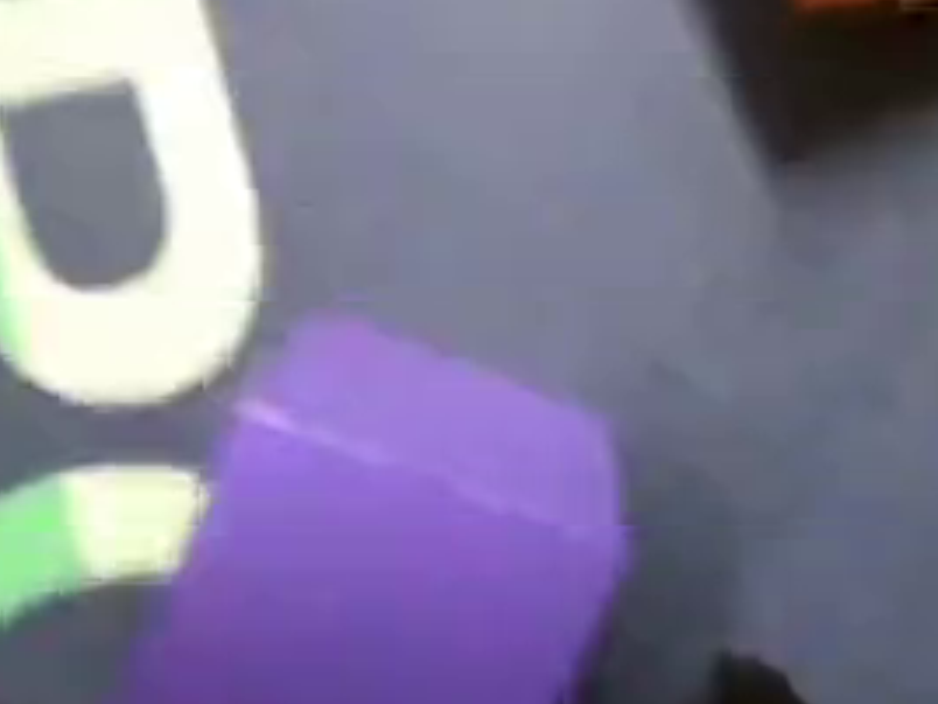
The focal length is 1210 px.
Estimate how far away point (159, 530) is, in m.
0.12
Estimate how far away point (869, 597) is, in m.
0.12
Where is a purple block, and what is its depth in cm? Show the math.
Pixel: (358, 663)
Opposite edges: (196, 535), (572, 688)
Apparent size = √((572 − 196)² + (688 − 535)²) = 406 px
Real size ≈ 3.0 cm
Distance from the camera = focal length × real size / apparent size = 1210 × 3.0 / 406 = 8.9 cm
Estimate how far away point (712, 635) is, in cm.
12.5
